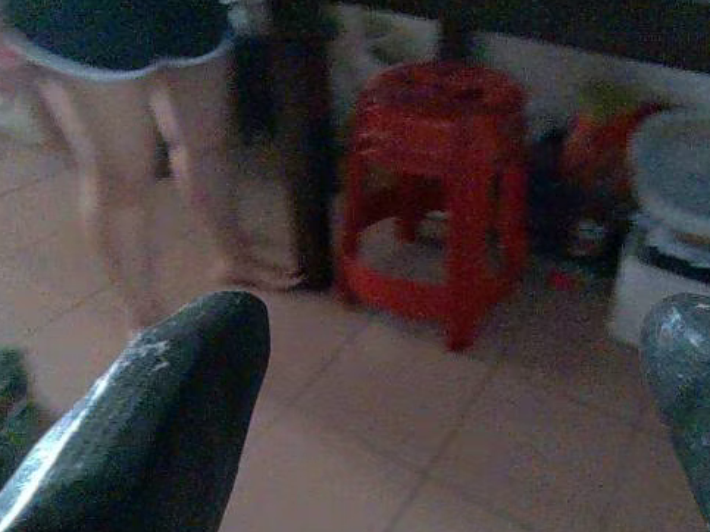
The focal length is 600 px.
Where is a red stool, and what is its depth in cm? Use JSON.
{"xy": [438, 125], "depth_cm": 90.4}
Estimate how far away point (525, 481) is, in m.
0.950
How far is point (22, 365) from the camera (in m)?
0.938
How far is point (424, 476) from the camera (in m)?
0.948
